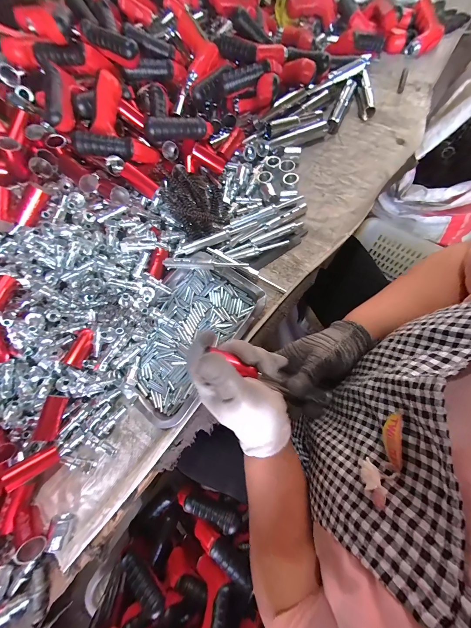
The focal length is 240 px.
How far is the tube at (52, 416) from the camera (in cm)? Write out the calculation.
Edge pixels: (59, 395), (42, 442)
Physical span ≈ 7.2 cm
Apparent span = √((59 - 42)² + (442 - 395)²) = 50 px
Depth = focal length · physical span / apparent span = 240 · 7.2 / 50 = 34.6 cm
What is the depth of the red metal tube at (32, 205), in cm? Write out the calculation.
Edge pixels: (39, 187), (21, 226)
Physical span ≈ 6.7 cm
Apparent span = √((39 - 21)² + (226 - 187)²) = 43 px
Depth = focal length · physical span / apparent span = 240 · 6.7 / 43 = 37.4 cm
